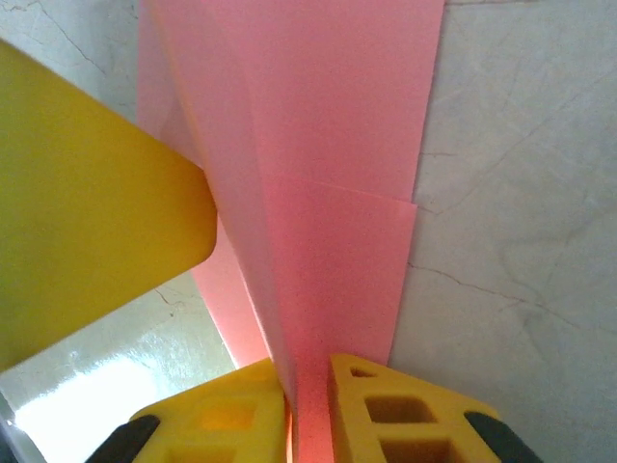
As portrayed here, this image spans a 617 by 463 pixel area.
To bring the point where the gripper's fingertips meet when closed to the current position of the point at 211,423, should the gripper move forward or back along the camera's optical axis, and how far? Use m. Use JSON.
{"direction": "back", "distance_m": 0.021}

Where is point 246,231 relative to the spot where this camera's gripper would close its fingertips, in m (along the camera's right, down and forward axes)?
(-0.016, -0.036, 0.003)

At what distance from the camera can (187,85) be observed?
105mm

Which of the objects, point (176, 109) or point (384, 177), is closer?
point (384, 177)

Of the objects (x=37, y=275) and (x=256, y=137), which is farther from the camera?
(x=256, y=137)

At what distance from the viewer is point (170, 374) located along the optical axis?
0.444ft

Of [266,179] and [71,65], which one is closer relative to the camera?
[266,179]

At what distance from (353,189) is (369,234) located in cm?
1.0

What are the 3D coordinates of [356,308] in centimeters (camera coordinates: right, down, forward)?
(1.2, 1.7, 8.6)

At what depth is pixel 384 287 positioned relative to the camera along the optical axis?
0.08m

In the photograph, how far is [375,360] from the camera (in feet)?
0.28

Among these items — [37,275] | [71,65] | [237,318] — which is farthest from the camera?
[71,65]

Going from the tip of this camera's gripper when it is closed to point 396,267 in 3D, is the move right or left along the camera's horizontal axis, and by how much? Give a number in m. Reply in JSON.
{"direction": "right", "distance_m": 0.018}

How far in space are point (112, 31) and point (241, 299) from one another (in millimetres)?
103

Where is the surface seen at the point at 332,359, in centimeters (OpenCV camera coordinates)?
(0.6, 2.9, 8.6)

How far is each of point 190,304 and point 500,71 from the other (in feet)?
0.35

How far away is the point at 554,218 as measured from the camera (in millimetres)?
65

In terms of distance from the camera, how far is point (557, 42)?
0.06 meters

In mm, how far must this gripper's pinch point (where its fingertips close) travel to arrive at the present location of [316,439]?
16

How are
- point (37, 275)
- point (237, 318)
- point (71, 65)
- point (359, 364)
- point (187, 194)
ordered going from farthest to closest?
point (71, 65), point (237, 318), point (359, 364), point (187, 194), point (37, 275)

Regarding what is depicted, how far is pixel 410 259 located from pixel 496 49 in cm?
4.2

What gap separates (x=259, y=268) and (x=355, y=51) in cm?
5.4

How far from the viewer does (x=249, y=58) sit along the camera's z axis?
9.1 cm

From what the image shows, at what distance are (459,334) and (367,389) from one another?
0.86 inches

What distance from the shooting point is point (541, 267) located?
0.219 feet

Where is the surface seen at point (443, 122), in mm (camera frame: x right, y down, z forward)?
(27, -21, 73)

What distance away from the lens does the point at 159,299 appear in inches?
5.23
